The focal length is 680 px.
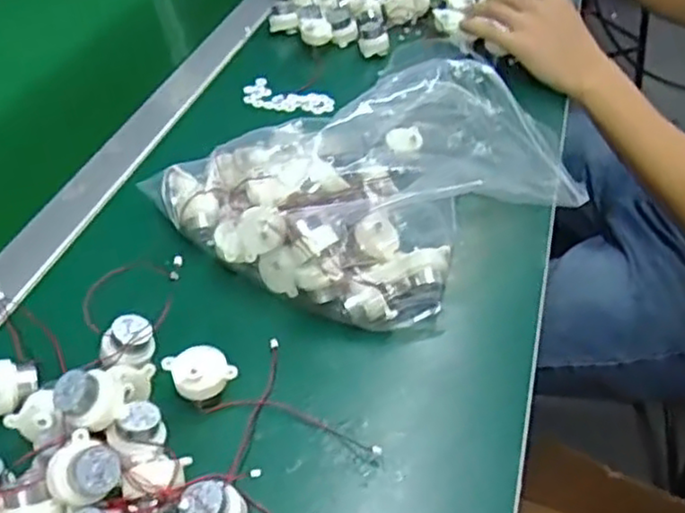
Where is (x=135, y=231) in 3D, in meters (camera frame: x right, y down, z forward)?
(-0.160, -0.019, 0.528)

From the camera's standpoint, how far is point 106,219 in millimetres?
533

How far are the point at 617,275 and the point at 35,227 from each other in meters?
0.581

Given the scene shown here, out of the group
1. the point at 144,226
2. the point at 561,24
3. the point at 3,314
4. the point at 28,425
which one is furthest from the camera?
the point at 561,24

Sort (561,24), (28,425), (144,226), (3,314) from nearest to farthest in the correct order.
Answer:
(28,425) → (3,314) → (144,226) → (561,24)

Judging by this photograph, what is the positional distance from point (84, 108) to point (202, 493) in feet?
1.962

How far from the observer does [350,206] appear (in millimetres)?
494

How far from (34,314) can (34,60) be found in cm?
44.2

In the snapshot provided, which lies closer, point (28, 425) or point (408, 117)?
point (28, 425)

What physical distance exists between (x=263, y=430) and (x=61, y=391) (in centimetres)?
11.6

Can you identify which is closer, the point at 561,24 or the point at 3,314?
the point at 3,314

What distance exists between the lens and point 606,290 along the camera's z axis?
739 millimetres

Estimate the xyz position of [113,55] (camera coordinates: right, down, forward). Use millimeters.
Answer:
(-277, -244, 830)

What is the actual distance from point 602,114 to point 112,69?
1.859ft

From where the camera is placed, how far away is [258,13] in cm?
75.9

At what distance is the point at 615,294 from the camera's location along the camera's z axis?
2.402ft

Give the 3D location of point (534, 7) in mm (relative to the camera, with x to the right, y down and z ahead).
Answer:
(192, -248, 678)

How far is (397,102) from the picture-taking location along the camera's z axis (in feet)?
2.110

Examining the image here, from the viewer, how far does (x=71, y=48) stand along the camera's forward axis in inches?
31.48

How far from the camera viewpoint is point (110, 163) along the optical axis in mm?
572

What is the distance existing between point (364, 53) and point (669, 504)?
25.44 inches

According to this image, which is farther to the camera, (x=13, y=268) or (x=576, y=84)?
(x=576, y=84)

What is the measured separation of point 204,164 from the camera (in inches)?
20.75
